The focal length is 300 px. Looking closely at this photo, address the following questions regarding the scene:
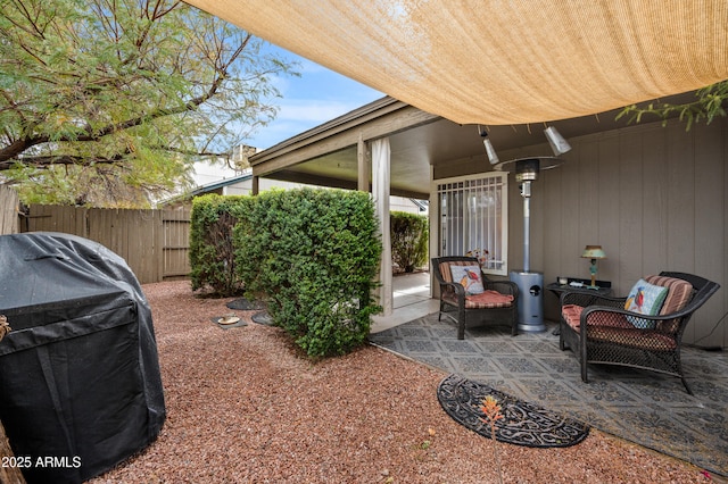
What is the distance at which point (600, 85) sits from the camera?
1.96 meters

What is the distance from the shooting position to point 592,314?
2.70 m

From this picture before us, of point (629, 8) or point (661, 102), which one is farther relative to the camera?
point (661, 102)

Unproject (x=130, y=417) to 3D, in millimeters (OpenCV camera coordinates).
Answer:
(-1381, 1038, 1770)

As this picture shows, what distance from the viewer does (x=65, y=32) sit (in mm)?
2412

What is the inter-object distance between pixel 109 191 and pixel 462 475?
8323 mm

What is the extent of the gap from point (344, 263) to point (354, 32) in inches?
76.2

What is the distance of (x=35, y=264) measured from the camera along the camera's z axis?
5.51ft

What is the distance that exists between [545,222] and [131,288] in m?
5.26

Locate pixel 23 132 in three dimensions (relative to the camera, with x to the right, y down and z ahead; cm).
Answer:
(-330, -106, 290)

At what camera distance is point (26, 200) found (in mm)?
6293

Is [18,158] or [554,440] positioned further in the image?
[18,158]

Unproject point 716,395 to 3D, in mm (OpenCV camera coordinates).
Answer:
(2812, 1231, 2393)

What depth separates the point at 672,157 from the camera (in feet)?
12.0

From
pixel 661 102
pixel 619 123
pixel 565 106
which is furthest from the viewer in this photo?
pixel 619 123

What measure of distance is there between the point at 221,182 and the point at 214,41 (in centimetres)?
801

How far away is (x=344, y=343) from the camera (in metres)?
3.17

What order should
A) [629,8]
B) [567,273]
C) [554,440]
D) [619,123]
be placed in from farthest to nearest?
[567,273], [619,123], [554,440], [629,8]

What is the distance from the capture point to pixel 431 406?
2279 millimetres

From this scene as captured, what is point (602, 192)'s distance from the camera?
420 centimetres

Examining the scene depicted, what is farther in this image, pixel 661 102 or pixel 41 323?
pixel 661 102

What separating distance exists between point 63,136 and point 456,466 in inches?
185

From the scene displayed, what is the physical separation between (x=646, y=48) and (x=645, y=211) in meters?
3.21
